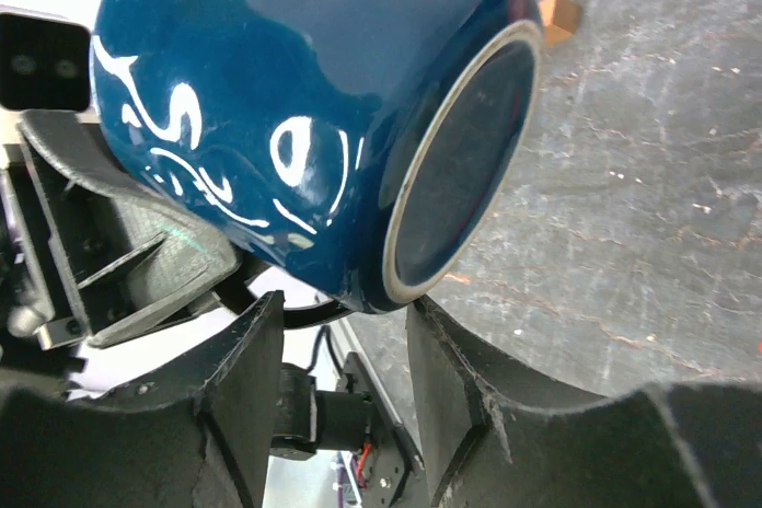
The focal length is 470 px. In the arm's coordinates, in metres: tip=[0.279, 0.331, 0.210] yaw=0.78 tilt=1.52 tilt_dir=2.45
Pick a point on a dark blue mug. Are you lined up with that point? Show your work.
Dark blue mug: pixel (312, 105)
Spot straight below the gripper: (731, 380)
Gap right in the picture ≈ 0.068 m (as if seen from straight overhead; perspective puts the point's pixel left of the landing spot)
Gap up in the picture ≈ -0.001 m
Picture right, in the arm's axes = (cos(yaw), sin(yaw)) = (cos(0.78), sin(0.78)) = (0.711, 0.703)
Picture up, in the arm's axes = (-sin(yaw), cos(yaw)) = (-0.703, 0.711)
Move = gap right · picture right + gap up · picture up = 0.068 · (0.711, 0.703) + (-0.001) · (-0.703, 0.711) = (0.049, 0.047) m
Target = tip + move = (0.279, 0.331) + (0.049, 0.047) = (0.328, 0.378) m
Length of the move = √(0.049² + 0.047²) = 0.068 m
Lined up (within 0.02 m)? 0.068 ≥ 0.02, so no
